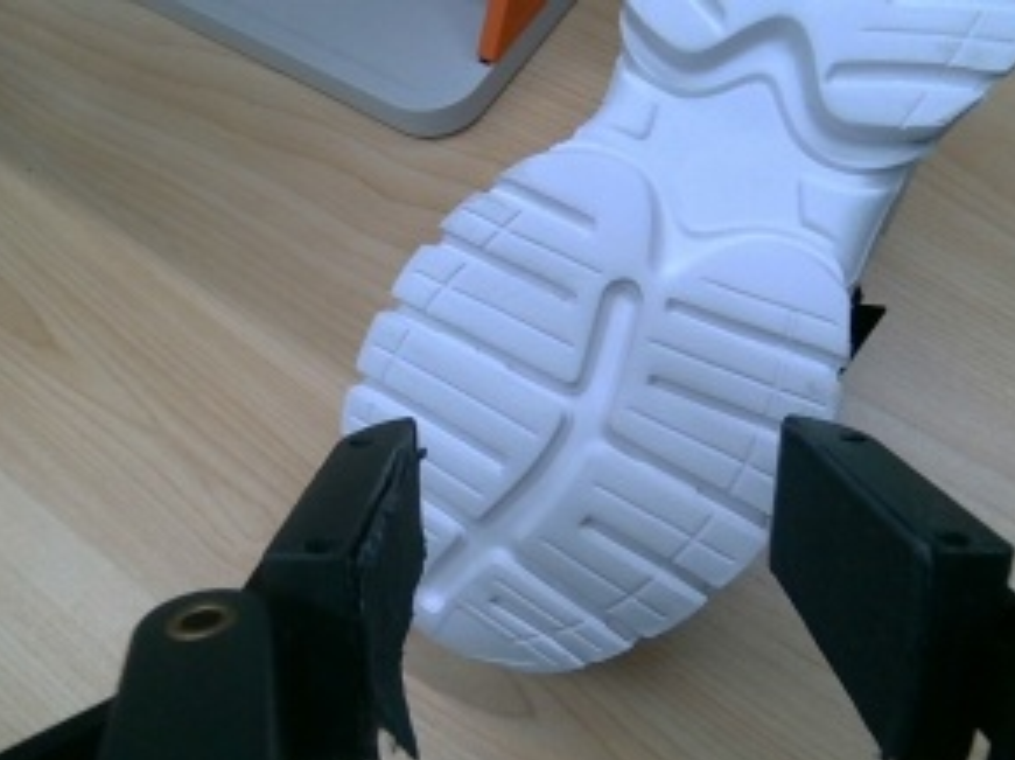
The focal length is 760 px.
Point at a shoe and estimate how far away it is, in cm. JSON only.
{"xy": [603, 341], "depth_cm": 16.2}
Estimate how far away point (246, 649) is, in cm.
6.3
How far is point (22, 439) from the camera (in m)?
0.241
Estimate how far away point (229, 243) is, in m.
0.262
